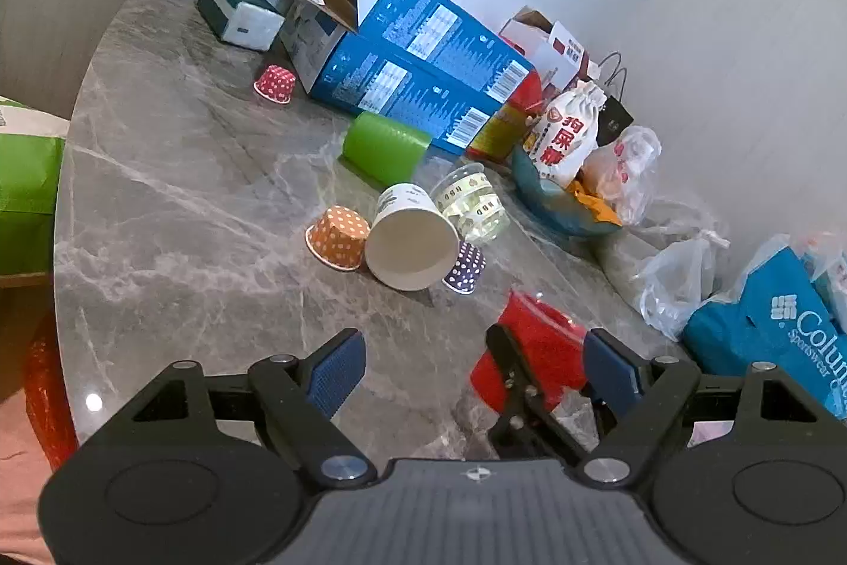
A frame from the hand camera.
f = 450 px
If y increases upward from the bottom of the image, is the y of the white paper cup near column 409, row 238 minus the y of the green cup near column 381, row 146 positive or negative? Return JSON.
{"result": "negative"}
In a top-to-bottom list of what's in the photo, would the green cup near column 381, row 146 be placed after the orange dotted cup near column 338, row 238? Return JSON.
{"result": "no"}
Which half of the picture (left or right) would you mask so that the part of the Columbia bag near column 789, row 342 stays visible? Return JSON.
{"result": "left"}
